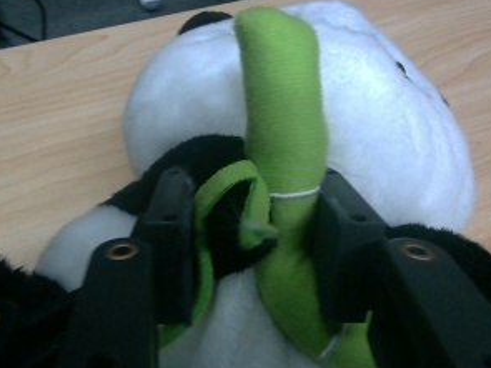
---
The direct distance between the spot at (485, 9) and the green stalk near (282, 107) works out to 0.335 meters.
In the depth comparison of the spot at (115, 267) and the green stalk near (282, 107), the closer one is the spot at (115, 267).
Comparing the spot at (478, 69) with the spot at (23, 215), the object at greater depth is the spot at (478, 69).
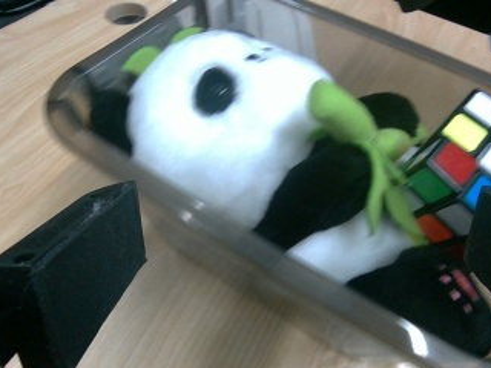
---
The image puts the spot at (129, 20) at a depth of 0.422 meters.
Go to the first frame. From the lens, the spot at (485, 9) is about 0.323 meters away.
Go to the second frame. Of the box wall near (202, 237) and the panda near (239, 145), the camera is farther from the panda.
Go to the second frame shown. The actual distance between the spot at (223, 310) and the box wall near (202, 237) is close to 0.124 meters.
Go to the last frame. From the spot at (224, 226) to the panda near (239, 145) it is 0.044 meters.
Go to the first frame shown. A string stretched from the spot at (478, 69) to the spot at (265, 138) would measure 0.265 meters.
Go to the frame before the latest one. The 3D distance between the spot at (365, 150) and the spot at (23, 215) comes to 0.179 meters.
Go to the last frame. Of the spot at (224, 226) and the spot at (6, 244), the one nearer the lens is the spot at (224, 226).
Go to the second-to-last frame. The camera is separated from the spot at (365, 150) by 0.103 meters.
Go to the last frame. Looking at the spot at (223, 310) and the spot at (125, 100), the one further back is the spot at (223, 310).
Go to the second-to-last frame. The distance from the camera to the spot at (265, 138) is 0.088 meters.
